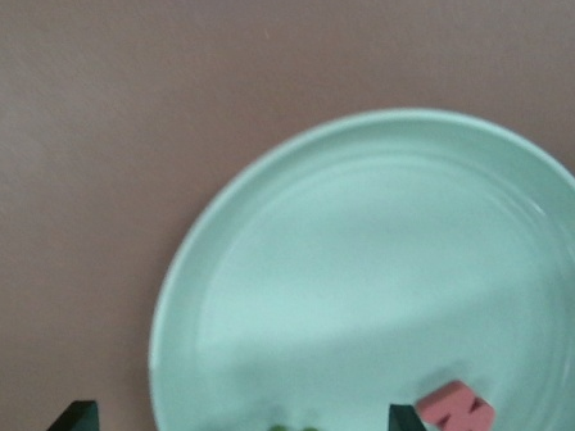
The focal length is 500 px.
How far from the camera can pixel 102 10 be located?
0.197m

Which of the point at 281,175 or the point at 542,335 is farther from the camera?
the point at 542,335

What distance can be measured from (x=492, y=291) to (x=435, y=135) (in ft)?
0.245

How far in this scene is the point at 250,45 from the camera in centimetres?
20.4

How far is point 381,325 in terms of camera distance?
214 mm

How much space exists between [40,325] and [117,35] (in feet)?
0.405

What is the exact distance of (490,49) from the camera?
0.213 meters

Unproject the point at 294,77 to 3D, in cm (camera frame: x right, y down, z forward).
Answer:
(0.3, -5.7, 20.6)

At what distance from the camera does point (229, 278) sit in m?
0.201

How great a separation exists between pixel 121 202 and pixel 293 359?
0.098 metres

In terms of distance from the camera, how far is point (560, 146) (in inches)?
8.66

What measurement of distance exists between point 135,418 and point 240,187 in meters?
0.114

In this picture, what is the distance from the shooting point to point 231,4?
0.661 ft

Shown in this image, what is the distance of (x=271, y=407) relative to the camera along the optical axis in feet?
0.694

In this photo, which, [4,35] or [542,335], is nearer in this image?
[4,35]

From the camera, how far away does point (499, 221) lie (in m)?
0.211

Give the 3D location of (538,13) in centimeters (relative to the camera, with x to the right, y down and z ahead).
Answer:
(10.6, -8.6, 21.4)

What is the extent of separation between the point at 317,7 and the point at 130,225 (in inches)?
4.64

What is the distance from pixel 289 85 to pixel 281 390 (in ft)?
0.424

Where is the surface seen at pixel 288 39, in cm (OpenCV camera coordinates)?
(0.0, -7.2, 20.5)
